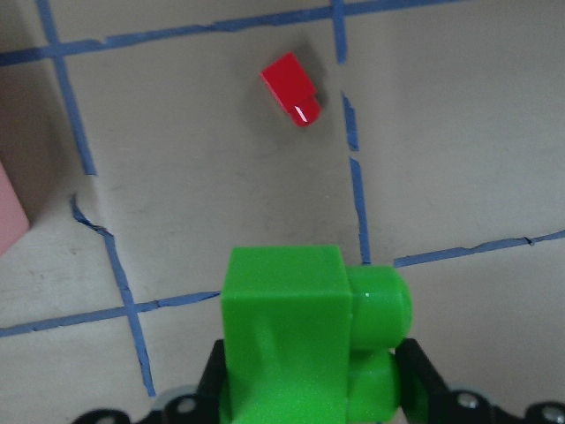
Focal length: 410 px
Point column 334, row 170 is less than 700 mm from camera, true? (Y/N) Y
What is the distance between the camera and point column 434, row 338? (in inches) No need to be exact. Somewhere near 18 in.
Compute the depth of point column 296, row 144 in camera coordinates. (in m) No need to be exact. About 0.38 m from the camera.
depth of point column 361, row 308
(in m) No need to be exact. The depth is 0.12 m.
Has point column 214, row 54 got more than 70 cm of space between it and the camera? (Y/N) N
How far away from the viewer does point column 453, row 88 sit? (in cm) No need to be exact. 38 cm.
